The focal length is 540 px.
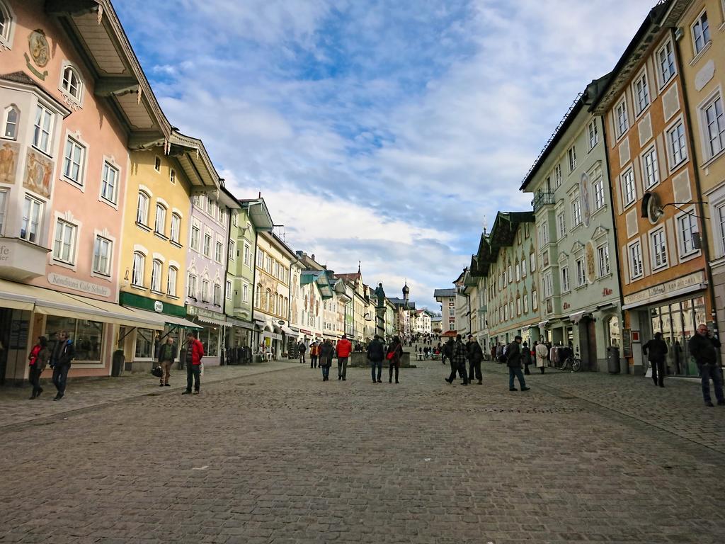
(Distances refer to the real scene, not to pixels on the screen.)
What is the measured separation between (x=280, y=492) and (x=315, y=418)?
16.0ft

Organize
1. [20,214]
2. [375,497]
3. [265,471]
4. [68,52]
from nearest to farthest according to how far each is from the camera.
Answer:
[375,497] < [265,471] < [20,214] < [68,52]

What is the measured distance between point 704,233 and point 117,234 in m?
22.3

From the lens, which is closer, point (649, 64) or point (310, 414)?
point (310, 414)

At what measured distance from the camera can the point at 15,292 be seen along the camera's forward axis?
14.6 metres

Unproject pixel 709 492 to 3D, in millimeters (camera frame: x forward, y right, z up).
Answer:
(5242, 3363, -2140)

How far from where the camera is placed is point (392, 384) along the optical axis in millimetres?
18750

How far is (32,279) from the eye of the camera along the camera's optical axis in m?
17.0

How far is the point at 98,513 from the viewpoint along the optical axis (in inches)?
181

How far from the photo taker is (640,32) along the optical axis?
20438 millimetres

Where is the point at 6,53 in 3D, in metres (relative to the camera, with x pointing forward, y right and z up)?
(15.92, -10.51, 6.44)

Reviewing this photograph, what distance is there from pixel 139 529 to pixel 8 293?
12.5m

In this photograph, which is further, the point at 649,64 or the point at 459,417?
the point at 649,64

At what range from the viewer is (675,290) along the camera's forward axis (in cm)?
1925

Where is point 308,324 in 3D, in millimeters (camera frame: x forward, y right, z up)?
(63188, -6335, -6087)

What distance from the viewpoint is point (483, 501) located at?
5.03 meters

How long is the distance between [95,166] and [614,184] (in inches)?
886

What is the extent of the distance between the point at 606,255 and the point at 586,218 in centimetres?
305

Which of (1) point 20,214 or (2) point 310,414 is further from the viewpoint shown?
(1) point 20,214

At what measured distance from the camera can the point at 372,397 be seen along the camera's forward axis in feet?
46.2

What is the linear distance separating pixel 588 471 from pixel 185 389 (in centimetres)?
1285

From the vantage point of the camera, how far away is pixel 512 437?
820cm

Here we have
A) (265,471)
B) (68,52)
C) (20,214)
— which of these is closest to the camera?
(265,471)
